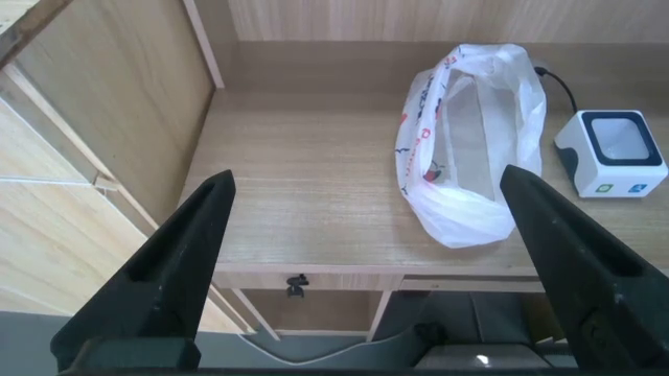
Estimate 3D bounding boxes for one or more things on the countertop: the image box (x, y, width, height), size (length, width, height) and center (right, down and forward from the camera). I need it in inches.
- white plastic bag: [395, 45, 151, 203], [14.1, 7.6, 3.9], [7.6, -3.3, 19.5] in

